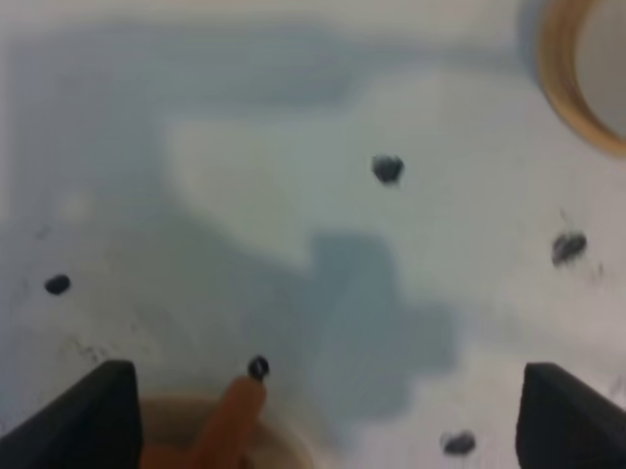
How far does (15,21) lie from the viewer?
0.200 m

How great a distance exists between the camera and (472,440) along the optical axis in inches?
7.42

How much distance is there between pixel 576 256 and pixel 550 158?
3.2cm

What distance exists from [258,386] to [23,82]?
0.127 metres

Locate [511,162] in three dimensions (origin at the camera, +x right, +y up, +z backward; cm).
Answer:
(6.2, 2.2, -18.8)

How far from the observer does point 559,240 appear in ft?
0.613

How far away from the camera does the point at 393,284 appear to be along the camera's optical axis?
0.191 meters

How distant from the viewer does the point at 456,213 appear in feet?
0.621

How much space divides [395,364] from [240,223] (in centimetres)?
6.8

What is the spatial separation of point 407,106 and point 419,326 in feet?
0.231

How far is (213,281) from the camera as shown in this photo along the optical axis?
19.5 cm

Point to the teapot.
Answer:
[232,422]

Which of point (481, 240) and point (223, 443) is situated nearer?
point (223, 443)

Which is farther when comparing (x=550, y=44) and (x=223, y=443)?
(x=550, y=44)

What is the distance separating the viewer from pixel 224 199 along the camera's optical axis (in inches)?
7.67

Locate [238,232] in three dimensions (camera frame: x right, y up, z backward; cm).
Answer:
(-2.4, 0.0, -19.5)

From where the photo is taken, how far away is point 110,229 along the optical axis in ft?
0.648
